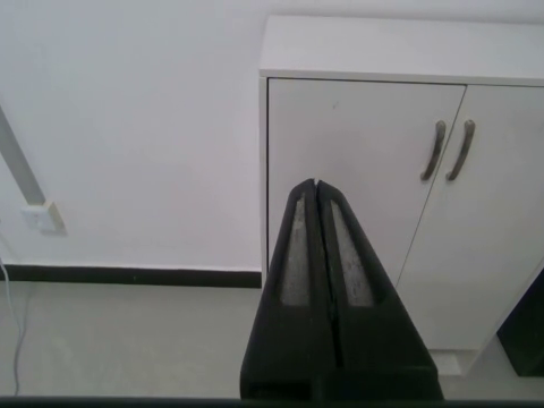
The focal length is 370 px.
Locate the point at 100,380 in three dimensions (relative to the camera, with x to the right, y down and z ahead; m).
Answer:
(-0.395, 0.406, 0.863)

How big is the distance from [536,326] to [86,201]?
3.412ft

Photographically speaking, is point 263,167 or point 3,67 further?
point 3,67

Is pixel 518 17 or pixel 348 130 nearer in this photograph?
pixel 348 130

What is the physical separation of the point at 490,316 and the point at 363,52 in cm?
56.0

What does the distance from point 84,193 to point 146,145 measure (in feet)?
0.689

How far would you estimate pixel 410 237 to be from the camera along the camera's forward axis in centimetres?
57.0

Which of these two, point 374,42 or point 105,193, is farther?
point 105,193

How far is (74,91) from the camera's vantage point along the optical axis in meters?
0.705

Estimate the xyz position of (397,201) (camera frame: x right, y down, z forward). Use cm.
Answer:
(17.7, -0.4, 52.2)

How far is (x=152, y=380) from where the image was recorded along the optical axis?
2.829ft

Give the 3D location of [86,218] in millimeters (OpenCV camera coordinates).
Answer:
(-443, 34, 906)

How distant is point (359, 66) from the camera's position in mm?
415

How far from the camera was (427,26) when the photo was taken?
0.570m

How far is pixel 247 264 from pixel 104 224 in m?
0.367

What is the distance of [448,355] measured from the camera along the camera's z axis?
2.892 feet

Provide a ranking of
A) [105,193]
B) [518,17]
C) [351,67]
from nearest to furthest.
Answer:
[351,67] < [518,17] < [105,193]

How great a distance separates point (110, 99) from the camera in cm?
71.4

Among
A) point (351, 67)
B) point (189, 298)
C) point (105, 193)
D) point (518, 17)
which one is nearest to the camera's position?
point (351, 67)

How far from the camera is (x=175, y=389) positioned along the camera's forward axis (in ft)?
2.769

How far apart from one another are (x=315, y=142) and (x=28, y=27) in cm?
54.1

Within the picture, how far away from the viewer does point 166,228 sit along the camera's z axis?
36.28 inches

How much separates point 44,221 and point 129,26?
51.7 cm
